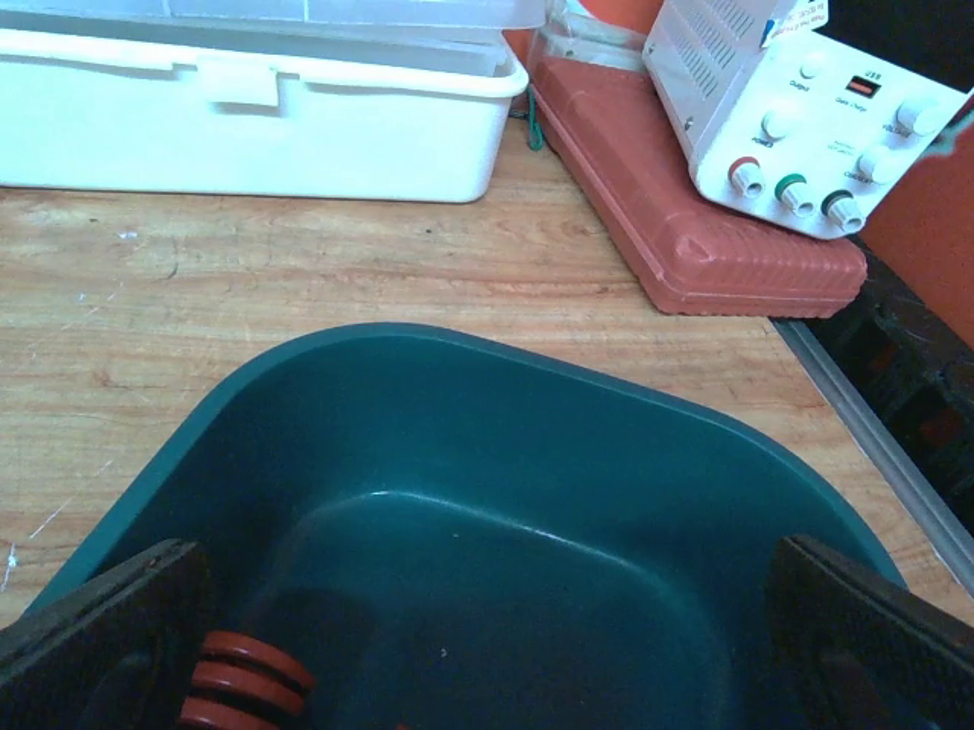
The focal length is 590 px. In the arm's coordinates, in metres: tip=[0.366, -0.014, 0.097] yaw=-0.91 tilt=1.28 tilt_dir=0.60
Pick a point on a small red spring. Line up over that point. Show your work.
Small red spring: pixel (248, 685)
Where the gripper would land: (430, 714)
Error right in the image ≈ -0.042 m
Error up in the image ≈ -0.004 m
Image right, in the arm's axes = (cos(yaw), sin(yaw)) = (cos(-0.91), sin(-0.91)) = (0.614, -0.790)
Image up, in the arm's axes = (-sin(yaw), cos(yaw)) = (0.790, 0.614)
Move = error right * image right + error up * image up = -0.042 * (0.614, -0.790) + (-0.004) * (0.790, 0.614) = (-0.029, 0.031) m
New position = tip + move = (0.366, -0.014) + (-0.029, 0.031) = (0.337, 0.017) m
Distance to move = sqrt((-0.029)^2 + 0.031^2) = 0.042 m
Already lined up (within 0.02 m)? 0.042 >= 0.02, so no
